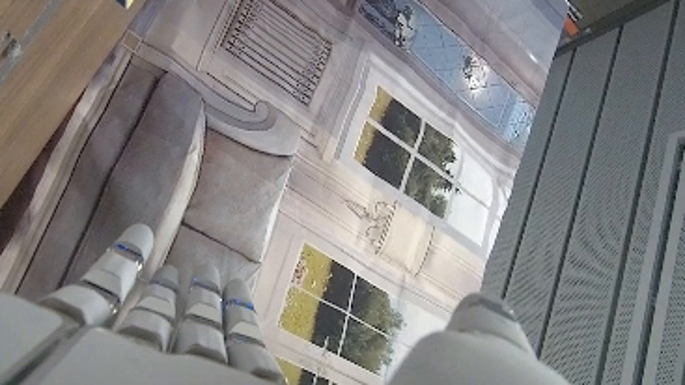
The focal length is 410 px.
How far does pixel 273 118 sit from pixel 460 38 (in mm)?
544

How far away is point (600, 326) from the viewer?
145.7 centimetres

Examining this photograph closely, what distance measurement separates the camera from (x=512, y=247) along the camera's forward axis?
192.6cm

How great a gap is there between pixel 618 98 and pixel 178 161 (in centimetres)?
198.6

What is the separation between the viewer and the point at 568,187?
6.268 ft

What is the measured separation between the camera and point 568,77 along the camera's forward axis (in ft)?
7.65

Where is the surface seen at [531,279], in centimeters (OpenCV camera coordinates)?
(73.3, 33.2, 175.9)

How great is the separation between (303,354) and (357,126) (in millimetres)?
425

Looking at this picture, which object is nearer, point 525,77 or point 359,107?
point 359,107

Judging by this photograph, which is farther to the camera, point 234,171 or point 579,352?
point 579,352

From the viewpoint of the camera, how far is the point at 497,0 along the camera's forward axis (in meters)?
1.20

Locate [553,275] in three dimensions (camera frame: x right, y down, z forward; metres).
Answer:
(0.786, 0.306, 1.699)

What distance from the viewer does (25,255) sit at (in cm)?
52.5

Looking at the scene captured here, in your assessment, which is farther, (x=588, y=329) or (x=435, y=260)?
(x=588, y=329)

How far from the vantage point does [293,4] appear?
0.84 m

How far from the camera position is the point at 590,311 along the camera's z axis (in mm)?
1510

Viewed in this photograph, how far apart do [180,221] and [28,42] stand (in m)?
0.31

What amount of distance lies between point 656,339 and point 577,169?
76.5 cm

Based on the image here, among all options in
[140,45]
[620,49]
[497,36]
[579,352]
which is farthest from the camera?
[620,49]

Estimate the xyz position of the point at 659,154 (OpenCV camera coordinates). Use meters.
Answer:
(1.111, -0.105, 1.718)

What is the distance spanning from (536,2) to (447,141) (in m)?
0.55

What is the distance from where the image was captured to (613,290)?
4.950 ft

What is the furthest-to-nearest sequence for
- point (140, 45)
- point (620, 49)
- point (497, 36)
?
point (620, 49) > point (497, 36) > point (140, 45)
